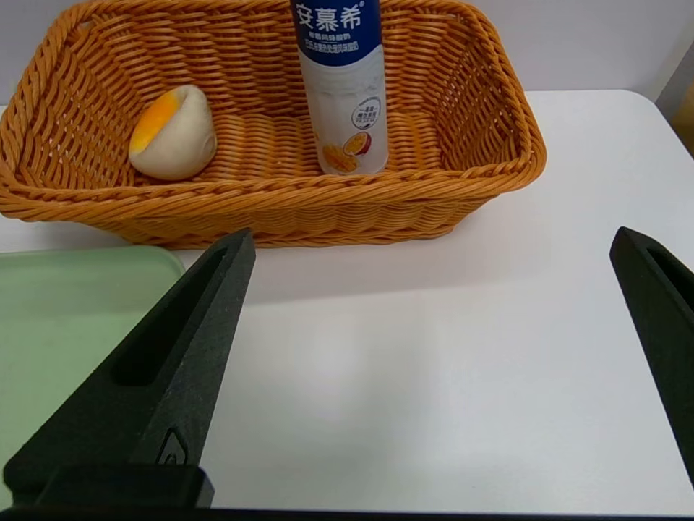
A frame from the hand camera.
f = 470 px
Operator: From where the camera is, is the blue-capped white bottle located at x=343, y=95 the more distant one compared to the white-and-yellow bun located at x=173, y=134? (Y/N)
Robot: N.
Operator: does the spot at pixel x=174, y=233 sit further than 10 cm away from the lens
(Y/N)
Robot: Y.
